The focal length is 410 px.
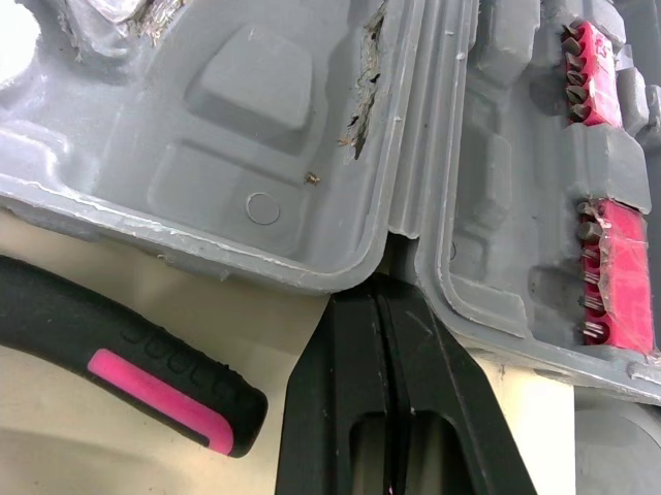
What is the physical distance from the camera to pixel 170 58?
0.096 metres

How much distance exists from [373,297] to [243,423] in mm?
35

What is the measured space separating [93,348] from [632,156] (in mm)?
161

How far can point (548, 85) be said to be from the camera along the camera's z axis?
14.3 centimetres

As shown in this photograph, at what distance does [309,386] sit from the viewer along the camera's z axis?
6.4 cm

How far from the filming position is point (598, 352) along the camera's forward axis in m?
0.109

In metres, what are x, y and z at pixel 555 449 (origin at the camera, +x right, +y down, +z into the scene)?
(0.062, 0.057, 0.113)

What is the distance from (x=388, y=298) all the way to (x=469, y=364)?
20 mm

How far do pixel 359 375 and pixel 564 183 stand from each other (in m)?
0.104

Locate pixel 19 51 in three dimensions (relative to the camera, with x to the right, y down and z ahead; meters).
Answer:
(-0.059, -0.037, 0.076)

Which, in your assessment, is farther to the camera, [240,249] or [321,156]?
[321,156]

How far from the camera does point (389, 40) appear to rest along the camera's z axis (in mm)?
107

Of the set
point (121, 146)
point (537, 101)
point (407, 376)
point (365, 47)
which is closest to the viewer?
point (407, 376)

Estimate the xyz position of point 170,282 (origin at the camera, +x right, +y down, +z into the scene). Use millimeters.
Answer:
(-35, 7, 87)

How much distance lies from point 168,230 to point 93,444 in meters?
0.043

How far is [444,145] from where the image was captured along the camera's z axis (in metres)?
0.098

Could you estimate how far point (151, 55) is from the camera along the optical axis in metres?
0.093

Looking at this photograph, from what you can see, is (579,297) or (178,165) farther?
(579,297)

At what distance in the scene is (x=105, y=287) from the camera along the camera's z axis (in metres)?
0.082

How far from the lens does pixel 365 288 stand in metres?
0.084

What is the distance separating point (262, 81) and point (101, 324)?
65 millimetres

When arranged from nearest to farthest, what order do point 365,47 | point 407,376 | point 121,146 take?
point 407,376 → point 121,146 → point 365,47

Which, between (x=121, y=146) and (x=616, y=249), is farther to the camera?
(x=616, y=249)
